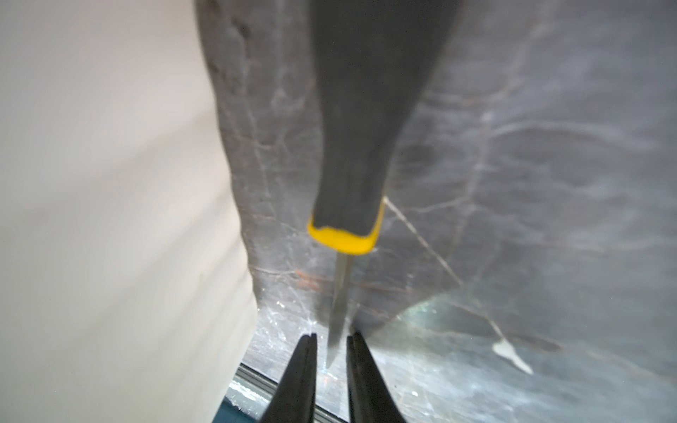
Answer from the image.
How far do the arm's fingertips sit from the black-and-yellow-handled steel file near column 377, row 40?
9.6 cm
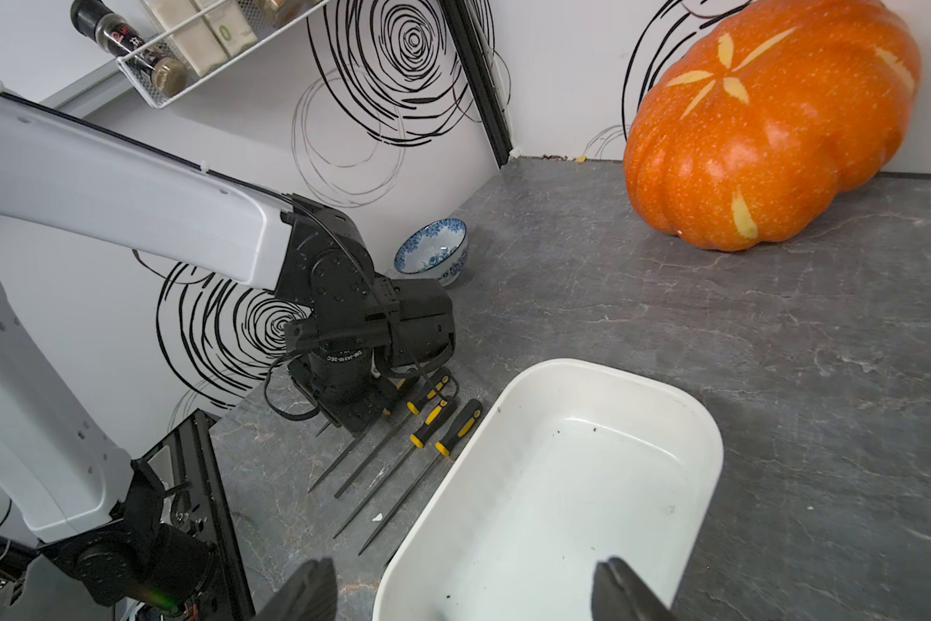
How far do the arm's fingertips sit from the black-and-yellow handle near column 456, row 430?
32.0 cm
